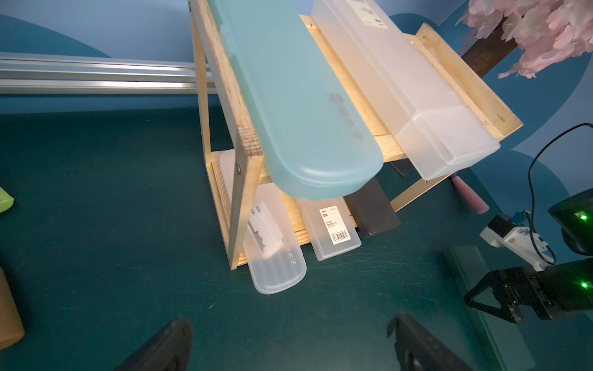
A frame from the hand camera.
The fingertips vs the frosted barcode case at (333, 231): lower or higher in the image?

lower

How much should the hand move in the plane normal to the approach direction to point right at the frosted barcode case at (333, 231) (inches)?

right: 2.3, down: 3.5

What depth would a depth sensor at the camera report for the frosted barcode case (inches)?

11.9

